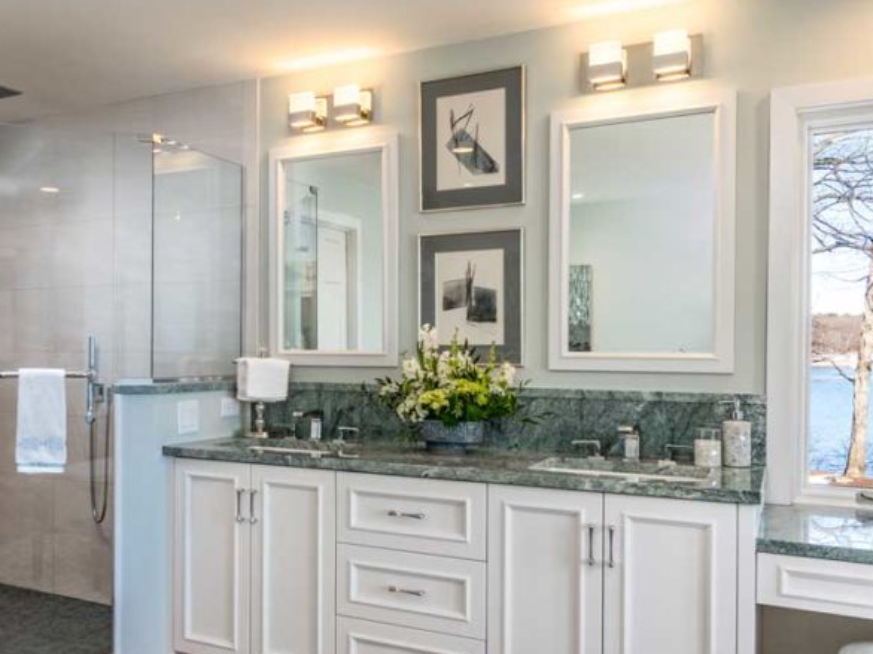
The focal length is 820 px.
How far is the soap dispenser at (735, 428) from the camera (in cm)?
275.4
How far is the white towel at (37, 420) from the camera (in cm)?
304.1
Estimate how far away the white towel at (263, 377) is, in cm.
350.6
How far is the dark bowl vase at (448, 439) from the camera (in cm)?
307.2
